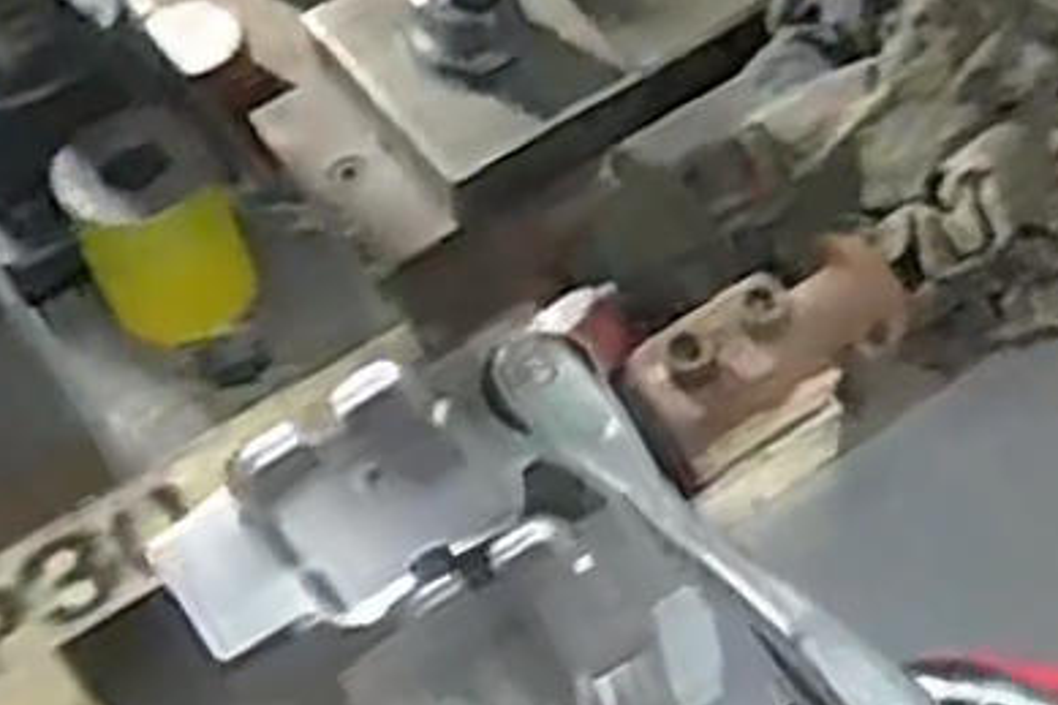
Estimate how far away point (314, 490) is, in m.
0.44
